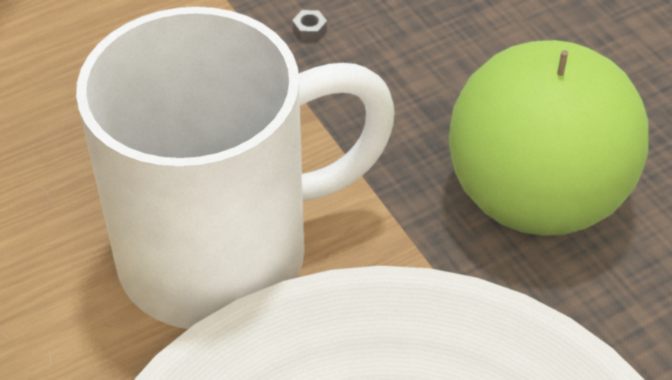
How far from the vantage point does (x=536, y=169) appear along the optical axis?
42.2 centimetres

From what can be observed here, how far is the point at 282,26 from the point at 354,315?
16.5 centimetres

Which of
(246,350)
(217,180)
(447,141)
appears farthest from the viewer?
(447,141)

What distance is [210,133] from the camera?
0.46 metres

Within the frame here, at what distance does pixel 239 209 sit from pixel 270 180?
1.4 centimetres

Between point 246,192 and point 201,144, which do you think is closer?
point 246,192

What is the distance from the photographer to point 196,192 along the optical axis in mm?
380

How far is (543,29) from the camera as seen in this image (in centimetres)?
53.9

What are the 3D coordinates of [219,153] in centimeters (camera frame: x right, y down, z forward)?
(-3.5, -1.1, 37.3)

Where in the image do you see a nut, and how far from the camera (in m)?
[307, 20], 0.539 m

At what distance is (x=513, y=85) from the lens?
42.8 centimetres

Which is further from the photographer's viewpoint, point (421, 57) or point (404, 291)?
point (421, 57)

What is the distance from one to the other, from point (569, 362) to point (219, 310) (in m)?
0.12

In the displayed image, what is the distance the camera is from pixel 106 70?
0.41 m

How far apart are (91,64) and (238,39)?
0.05 meters

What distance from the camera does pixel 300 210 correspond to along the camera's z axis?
1.422ft

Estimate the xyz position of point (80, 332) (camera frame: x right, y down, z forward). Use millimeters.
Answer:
(-91, 51, 439)

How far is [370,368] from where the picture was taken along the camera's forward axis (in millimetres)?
421
